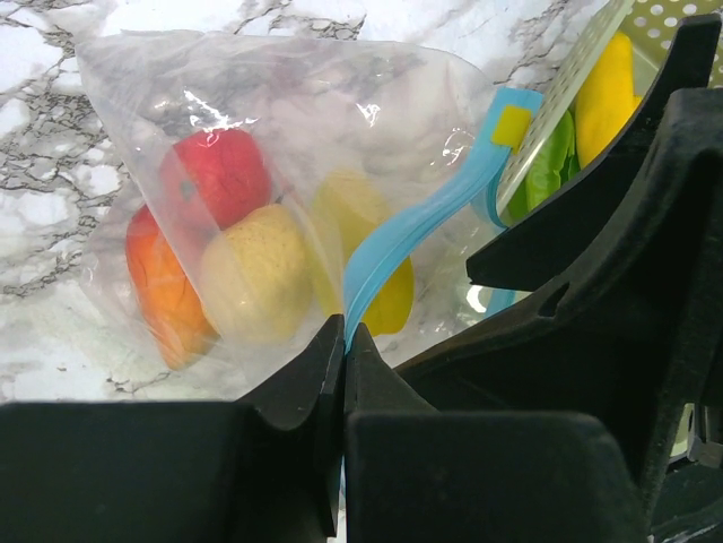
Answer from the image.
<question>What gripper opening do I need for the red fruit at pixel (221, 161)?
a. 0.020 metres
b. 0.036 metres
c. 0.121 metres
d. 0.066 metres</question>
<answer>d. 0.066 metres</answer>
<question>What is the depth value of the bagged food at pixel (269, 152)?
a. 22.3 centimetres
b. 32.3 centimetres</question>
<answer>b. 32.3 centimetres</answer>
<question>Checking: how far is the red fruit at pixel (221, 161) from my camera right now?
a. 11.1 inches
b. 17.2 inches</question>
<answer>a. 11.1 inches</answer>
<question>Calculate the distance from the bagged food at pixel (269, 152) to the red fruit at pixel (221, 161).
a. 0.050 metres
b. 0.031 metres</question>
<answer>a. 0.050 metres</answer>
